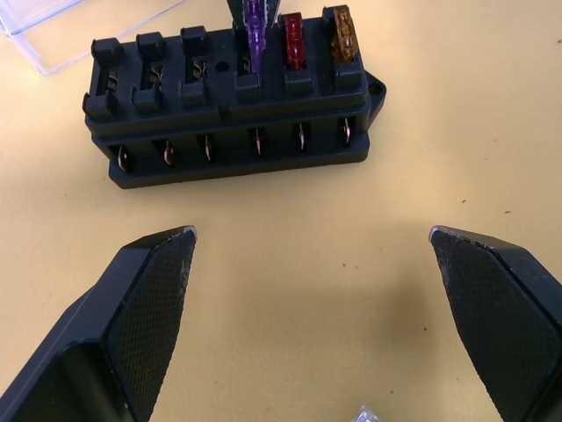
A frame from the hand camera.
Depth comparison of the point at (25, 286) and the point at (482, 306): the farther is the point at (25, 286).
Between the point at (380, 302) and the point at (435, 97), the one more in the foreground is the point at (380, 302).
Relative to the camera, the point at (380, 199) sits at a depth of 11.5 centimeters.
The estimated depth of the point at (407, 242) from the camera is 10.8 centimeters.
